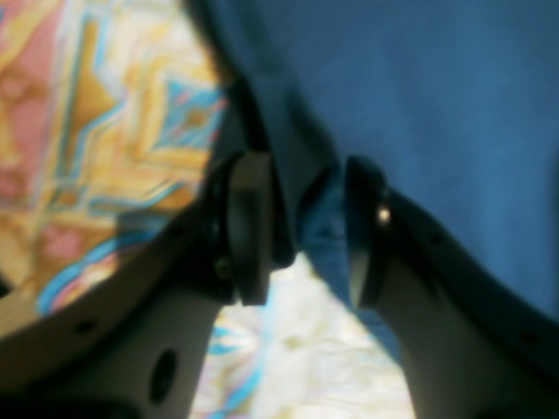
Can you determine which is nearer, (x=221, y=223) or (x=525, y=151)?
(x=221, y=223)

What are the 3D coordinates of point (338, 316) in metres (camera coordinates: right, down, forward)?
(0.026, 0.046, 0.154)

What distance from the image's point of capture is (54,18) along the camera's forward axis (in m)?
0.120

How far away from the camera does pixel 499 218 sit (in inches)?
5.49

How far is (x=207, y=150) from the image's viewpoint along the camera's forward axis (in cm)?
13.4

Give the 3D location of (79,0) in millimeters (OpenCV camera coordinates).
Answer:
(-66, -69, 121)

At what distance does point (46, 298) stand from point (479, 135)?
170mm

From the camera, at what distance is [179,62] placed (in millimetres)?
129

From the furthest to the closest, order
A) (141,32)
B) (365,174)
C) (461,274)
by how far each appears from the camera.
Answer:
1. (141,32)
2. (365,174)
3. (461,274)

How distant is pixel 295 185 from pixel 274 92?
32mm

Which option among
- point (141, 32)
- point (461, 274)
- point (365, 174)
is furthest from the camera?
point (141, 32)

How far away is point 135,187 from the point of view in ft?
0.434

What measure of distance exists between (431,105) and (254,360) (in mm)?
124

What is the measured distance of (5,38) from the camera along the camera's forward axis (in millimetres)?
119

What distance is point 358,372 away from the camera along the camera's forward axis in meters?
0.161

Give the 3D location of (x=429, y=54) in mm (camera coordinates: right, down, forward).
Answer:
(54, -55, 122)

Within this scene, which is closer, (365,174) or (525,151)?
(365,174)

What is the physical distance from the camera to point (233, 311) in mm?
147

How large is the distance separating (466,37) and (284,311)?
0.127 metres

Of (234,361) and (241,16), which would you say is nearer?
(241,16)

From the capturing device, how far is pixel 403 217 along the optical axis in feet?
0.273

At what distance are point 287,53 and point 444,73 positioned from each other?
5.8 cm
